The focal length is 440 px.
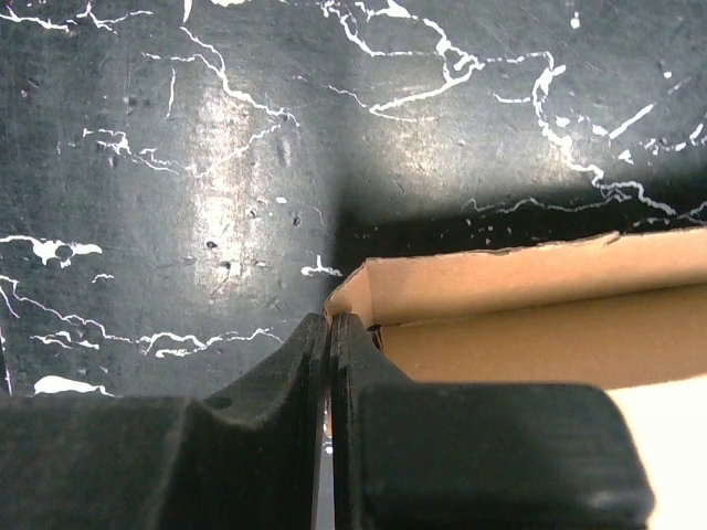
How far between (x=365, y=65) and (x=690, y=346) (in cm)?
14.3

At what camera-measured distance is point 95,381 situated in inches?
7.48

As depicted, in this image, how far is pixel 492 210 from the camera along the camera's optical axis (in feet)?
0.55

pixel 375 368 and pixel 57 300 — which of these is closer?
pixel 375 368

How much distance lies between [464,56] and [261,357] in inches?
5.55

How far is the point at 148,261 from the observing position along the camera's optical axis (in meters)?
0.17

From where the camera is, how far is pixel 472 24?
0.14 metres

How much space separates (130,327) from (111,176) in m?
0.06

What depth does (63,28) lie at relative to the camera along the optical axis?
5.64 inches

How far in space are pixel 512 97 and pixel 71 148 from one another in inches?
6.29

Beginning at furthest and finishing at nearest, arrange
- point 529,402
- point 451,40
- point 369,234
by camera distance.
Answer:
point 369,234, point 451,40, point 529,402

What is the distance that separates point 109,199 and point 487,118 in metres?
0.14

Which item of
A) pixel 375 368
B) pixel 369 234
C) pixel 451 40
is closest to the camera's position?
pixel 375 368

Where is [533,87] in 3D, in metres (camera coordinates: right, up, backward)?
(0.063, 0.064, -0.152)

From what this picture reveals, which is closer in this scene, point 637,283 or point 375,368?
point 375,368

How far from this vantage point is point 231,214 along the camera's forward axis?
166 millimetres

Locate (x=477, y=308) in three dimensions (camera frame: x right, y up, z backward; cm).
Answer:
(4.4, -1.4, -15.5)

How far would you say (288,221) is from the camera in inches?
6.58

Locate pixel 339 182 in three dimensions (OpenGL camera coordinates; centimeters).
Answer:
(-0.5, 3.2, -16.2)

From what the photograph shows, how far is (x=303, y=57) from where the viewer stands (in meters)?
0.15

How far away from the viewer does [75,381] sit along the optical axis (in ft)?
0.62

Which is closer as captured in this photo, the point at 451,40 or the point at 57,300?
the point at 451,40

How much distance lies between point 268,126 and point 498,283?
99 mm
